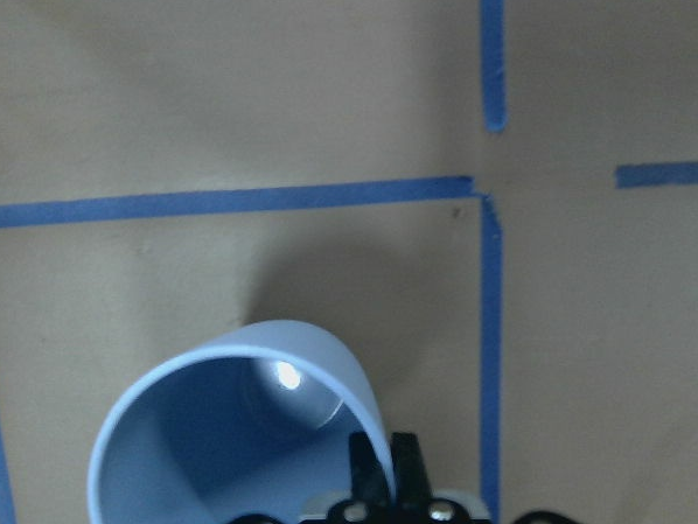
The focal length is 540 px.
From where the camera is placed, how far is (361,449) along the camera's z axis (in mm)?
146

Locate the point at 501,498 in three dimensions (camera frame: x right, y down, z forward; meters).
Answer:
(0.076, 0.118, 0.269)

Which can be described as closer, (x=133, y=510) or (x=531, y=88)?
(x=133, y=510)

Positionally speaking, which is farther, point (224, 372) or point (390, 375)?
point (390, 375)

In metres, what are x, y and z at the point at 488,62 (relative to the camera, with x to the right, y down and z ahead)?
(0.060, -0.085, 0.231)

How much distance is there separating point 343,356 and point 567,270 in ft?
0.39

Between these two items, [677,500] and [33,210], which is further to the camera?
[677,500]

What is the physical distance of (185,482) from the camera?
175 millimetres

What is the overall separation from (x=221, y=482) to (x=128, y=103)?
159 millimetres

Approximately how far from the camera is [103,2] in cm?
22.4

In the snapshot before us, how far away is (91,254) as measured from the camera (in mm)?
242

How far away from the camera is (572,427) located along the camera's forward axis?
0.26 metres

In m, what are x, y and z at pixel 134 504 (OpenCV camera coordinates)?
(-0.060, 0.068, 0.151)

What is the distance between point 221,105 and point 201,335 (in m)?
0.10

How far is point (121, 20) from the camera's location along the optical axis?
0.23 metres

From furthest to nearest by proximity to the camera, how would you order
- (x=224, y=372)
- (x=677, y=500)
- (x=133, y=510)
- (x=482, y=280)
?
(x=677, y=500) → (x=482, y=280) → (x=224, y=372) → (x=133, y=510)

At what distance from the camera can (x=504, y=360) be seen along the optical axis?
0.837 feet

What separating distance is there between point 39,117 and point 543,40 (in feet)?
0.71

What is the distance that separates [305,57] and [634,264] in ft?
0.57

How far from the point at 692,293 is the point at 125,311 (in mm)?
263

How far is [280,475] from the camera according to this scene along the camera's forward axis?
208mm

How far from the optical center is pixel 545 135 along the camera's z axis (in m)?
0.24

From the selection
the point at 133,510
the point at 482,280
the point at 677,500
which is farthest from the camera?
the point at 677,500
